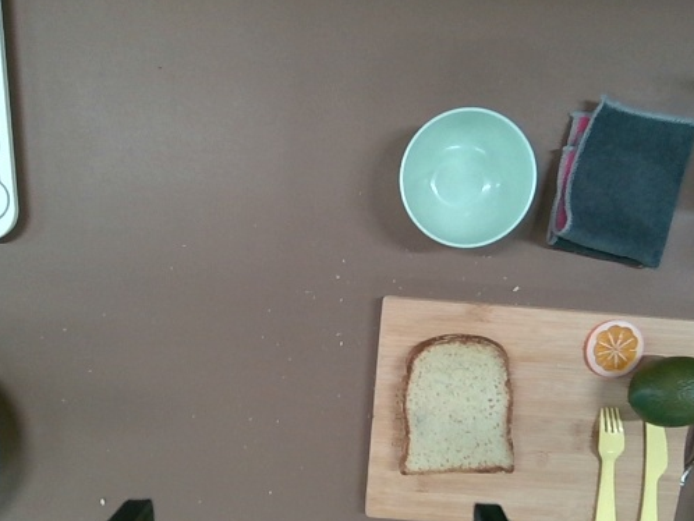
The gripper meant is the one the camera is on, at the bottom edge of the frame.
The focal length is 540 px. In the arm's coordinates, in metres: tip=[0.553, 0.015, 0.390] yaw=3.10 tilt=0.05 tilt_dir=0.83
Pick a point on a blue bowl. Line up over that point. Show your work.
Blue bowl: at (467, 165)
Where the gripper would land: (353, 318)
Gap right in the picture ≈ 0.109 m
Gap up in the picture ≈ 0.149 m
Picture right, in the arm's axes = (cos(yaw), sin(yaw)) = (cos(3.10), sin(3.10)) = (-0.999, 0.042)
Picture up, in the arm's axes = (-sin(yaw), cos(yaw)) = (-0.042, -0.999)
Move = gap right × picture right + gap up × picture up = 0.109 × (-0.999, 0.042) + 0.149 × (-0.042, -0.999) = (-0.115, -0.144) m
Goal = tip + move = (0.553, 0.015) + (-0.115, -0.144) = (0.438, -0.129) m
Distance to move = √((-0.115)² + (-0.144)²) = 0.184 m
Lined up to begin with (within 0.02 m)? 0.184 ≥ 0.02, so no
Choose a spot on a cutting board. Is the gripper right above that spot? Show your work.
Cutting board: at (560, 394)
Where the gripper would land: (353, 318)
Gap right in the picture ≈ 0.209 m
Gap up in the picture ≈ -0.077 m
Picture right, in the arm's axes = (cos(yaw), sin(yaw)) = (cos(3.10), sin(3.10)) = (-0.999, 0.042)
Picture up, in the arm's axes = (-sin(yaw), cos(yaw)) = (-0.042, -0.999)
Move = gap right × picture right + gap up × picture up = 0.209 × (-0.999, 0.042) + (-0.077) × (-0.042, -0.999) = (-0.206, 0.086) m
Goal = tip + move = (0.553, 0.015) + (-0.206, 0.086) = (0.347, 0.101) m
Distance to move = √((-0.206)² + 0.086²) = 0.223 m
Lined up (within 0.02 m)? 0.223 ≥ 0.02, so no
